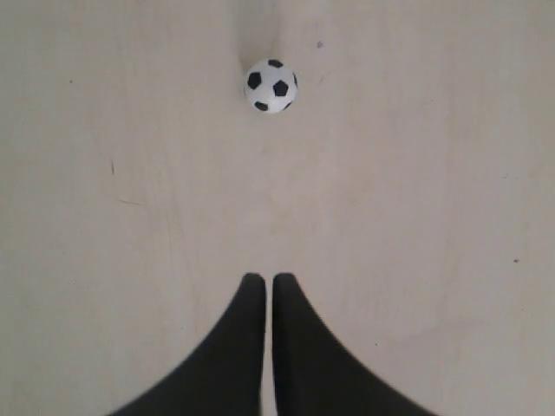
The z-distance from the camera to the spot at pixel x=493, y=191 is fifteen inches.
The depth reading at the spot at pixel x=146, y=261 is eleven inches.
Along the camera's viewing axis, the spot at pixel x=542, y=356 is seventeen inches out.
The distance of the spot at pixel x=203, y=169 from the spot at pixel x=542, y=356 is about fifteen inches.
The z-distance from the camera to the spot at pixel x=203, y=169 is twelve inches.
